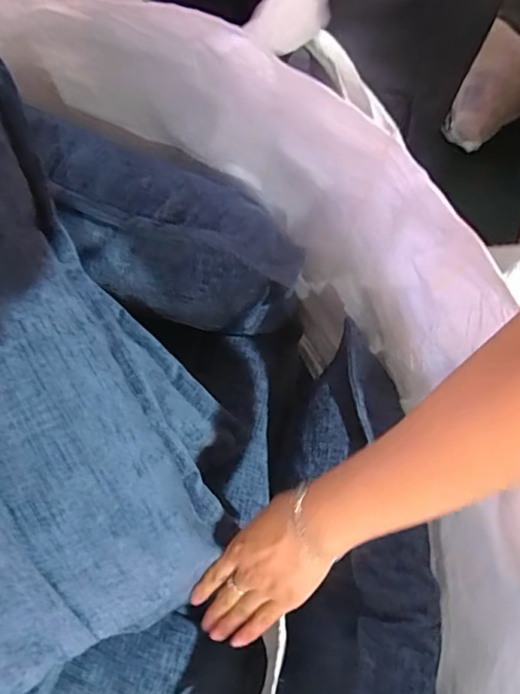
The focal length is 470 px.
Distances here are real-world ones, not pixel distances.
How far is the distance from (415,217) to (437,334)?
10.0 centimetres

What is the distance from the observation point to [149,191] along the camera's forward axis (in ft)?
1.662

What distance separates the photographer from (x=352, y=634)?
0.435m

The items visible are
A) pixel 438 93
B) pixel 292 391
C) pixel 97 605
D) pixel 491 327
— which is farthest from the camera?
pixel 292 391

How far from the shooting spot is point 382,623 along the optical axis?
0.437 m

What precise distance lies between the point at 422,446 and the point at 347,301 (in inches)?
12.67

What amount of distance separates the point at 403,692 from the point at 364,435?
0.747 feet

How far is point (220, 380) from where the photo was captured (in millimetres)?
704

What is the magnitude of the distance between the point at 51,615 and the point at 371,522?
0.242 metres

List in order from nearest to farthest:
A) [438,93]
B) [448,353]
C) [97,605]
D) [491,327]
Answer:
[97,605]
[491,327]
[448,353]
[438,93]

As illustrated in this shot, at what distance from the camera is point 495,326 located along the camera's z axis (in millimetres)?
386

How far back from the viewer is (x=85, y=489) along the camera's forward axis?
0.329 meters

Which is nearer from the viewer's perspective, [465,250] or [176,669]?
[465,250]

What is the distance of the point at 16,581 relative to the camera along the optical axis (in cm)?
30.2

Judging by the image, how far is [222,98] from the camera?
52.6cm

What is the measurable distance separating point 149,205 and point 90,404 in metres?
0.243

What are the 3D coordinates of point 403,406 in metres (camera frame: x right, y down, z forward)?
(0.153, 0.071, 0.556)

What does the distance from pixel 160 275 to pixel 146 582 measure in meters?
0.310

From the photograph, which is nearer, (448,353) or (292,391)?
(448,353)

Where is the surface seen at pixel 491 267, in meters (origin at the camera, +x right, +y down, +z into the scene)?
(0.161, -0.053, 0.382)

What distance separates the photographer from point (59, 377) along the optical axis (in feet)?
1.102

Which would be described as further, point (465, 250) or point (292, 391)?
point (292, 391)

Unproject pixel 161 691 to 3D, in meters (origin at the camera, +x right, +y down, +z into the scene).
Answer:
(-0.100, 0.352, 0.440)
